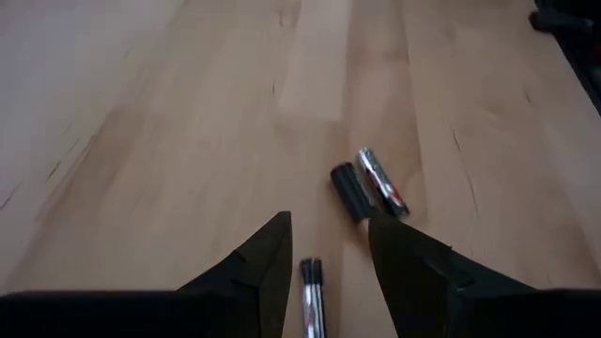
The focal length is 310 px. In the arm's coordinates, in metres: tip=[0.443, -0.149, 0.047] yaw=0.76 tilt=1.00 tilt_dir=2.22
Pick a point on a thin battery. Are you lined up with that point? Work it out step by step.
Thin battery: at (311, 296)
Where the gripper would land, going straight down: (310, 263)
Error right in the image ≈ 0.001 m
Error up in the image ≈ -0.015 m
Image right, in the arm's axes = (cos(yaw), sin(yaw)) = (cos(0.76), sin(0.76)) = (0.725, 0.689)
Image up, in the arm's axes = (-sin(yaw), cos(yaw)) = (-0.689, 0.725)
Move = error right × image right + error up × image up = 0.001 × (0.725, 0.689) + (-0.015) × (-0.689, 0.725) = (0.011, -0.010) m
New position = tip + move = (0.443, -0.149) + (0.011, -0.010) = (0.454, -0.159) m
Length of the move = √(0.011² + (-0.010)²) = 0.015 m
Lined up (within 0.02 m)? 0.015 < 0.02, so yes
